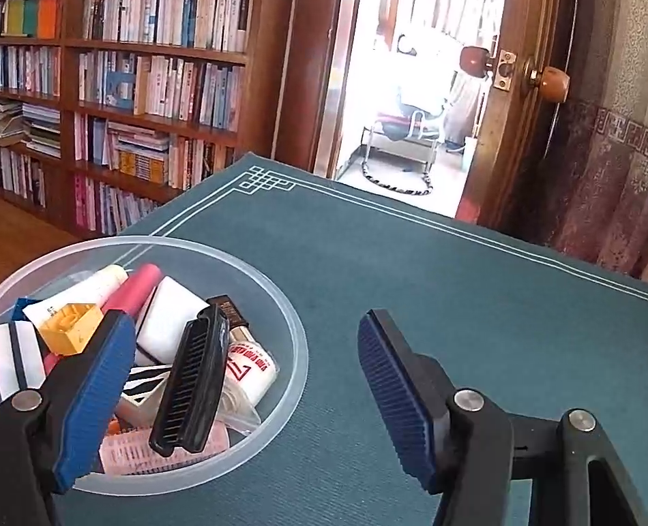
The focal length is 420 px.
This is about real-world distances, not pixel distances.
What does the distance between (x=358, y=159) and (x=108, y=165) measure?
2.19 meters

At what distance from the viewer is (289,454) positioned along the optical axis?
9.19 inches

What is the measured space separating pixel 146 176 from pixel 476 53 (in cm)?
121.1

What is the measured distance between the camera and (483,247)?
0.50m

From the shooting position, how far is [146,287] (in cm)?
27.8

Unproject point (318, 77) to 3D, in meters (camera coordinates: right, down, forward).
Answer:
(-0.001, -0.584, 1.236)

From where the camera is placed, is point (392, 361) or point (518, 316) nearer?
point (392, 361)

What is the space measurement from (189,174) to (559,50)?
1.18 m

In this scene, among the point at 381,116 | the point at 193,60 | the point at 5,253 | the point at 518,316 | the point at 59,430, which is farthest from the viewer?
the point at 381,116

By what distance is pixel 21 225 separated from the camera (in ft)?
4.90

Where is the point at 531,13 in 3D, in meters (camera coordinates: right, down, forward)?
(0.316, -0.333, 0.466)

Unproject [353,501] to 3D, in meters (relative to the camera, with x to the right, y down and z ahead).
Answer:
(0.023, 0.138, 0.214)

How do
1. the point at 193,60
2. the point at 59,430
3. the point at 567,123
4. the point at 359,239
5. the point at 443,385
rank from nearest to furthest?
the point at 59,430, the point at 443,385, the point at 359,239, the point at 567,123, the point at 193,60

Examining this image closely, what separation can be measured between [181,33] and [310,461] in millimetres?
1290

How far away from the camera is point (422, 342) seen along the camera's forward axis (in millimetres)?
342

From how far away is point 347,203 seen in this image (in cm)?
53.4

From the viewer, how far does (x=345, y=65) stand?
143.1cm

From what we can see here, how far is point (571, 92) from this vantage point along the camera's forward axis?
2.429 feet

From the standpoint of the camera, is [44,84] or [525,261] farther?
[44,84]

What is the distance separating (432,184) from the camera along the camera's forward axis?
3186 mm

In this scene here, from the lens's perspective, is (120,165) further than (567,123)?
Yes

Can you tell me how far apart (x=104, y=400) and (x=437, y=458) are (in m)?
0.07

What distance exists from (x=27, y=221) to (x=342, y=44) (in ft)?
5.03
